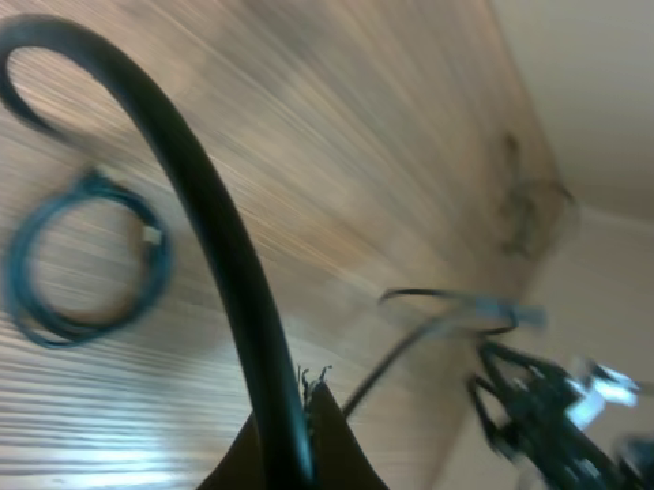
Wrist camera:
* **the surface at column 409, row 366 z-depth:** 69.9 centimeters.
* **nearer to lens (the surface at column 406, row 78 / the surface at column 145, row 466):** The surface at column 145, row 466.
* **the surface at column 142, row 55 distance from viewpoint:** 29.0 centimeters.
